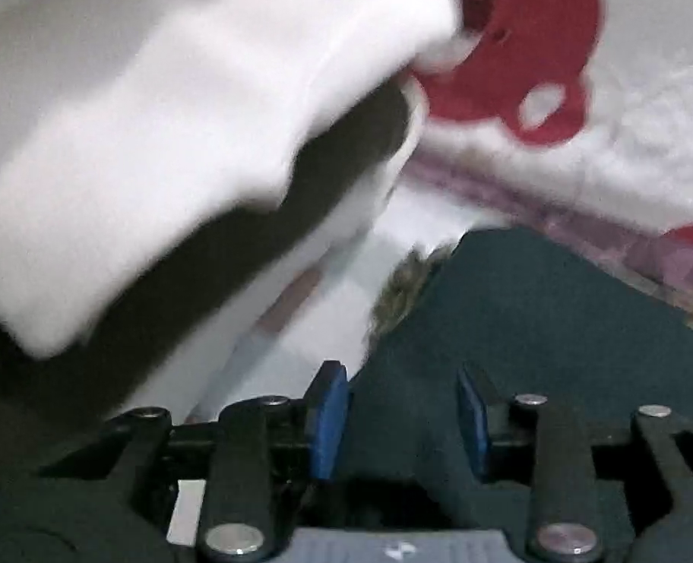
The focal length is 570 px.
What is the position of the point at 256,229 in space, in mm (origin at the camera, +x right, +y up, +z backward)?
(-37, 21, -231)

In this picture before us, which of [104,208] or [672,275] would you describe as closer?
[104,208]

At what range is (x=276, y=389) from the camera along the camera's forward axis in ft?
0.95

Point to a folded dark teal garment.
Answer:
(551, 336)

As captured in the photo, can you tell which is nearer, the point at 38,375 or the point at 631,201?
the point at 38,375

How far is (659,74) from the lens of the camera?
38.7cm

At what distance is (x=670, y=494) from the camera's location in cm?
6.6

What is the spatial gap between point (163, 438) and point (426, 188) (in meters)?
0.42

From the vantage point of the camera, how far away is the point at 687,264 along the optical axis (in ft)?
1.48

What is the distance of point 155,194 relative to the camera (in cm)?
12.1

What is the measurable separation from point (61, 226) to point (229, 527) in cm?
7.5

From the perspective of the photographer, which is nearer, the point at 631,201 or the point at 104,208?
the point at 104,208

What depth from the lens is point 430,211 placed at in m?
0.46

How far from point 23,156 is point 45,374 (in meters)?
0.07

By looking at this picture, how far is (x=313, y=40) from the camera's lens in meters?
0.17

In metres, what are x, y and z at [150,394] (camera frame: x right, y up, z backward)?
(-0.072, -0.042, -0.197)

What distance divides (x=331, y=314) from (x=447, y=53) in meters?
0.26

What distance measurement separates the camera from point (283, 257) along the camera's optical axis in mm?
276
